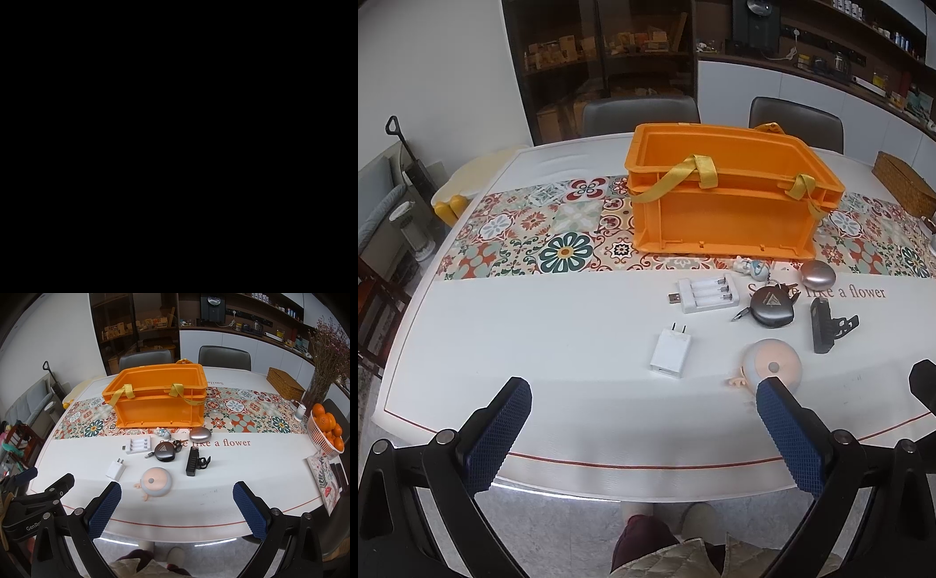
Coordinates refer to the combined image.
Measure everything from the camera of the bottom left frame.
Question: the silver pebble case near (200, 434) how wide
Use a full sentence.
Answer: To grasp the silver pebble case near (200, 434), the gripper must open about 62 millimetres.

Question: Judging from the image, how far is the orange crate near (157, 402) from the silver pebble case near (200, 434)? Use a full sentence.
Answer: The distance separating the orange crate near (157, 402) and the silver pebble case near (200, 434) is roughly 147 millimetres.

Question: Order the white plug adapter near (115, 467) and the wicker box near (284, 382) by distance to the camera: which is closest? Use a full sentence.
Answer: Of the white plug adapter near (115, 467) and the wicker box near (284, 382), the one in front from the camera's view is the white plug adapter.

